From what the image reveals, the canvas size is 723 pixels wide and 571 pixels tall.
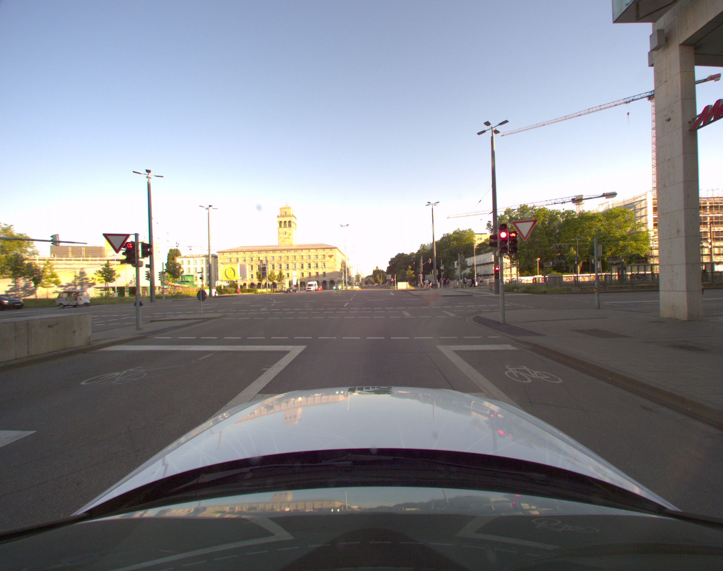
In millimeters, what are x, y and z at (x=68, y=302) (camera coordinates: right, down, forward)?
(-29437, 1779, 26737)

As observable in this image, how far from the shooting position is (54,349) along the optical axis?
593 centimetres

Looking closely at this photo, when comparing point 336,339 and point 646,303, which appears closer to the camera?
point 336,339

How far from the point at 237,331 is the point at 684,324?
14.1 meters

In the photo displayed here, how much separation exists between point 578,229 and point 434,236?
44522mm

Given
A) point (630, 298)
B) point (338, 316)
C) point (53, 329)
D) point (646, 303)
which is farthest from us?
point (630, 298)

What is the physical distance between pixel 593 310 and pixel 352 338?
12.0 m

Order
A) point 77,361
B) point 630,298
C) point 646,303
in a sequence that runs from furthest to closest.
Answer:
point 630,298, point 646,303, point 77,361

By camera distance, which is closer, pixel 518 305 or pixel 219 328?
pixel 219 328

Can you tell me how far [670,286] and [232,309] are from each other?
21.6 meters

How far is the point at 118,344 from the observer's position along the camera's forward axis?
7.09m

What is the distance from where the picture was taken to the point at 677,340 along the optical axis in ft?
21.7

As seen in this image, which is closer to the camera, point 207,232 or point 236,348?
point 236,348

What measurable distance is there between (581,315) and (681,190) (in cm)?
514

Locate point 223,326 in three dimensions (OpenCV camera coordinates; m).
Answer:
(-5.39, 1.60, 10.18)

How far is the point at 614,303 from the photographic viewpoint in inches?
621

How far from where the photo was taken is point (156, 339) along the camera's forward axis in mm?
7800

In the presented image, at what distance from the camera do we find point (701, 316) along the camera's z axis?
9.64 m

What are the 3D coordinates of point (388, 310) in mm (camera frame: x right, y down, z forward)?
(1193, 1461, 15017)

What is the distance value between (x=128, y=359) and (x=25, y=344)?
1937 mm

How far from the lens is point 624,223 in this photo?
214ft

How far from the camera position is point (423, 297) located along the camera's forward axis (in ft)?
79.7

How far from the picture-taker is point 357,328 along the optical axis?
938 cm
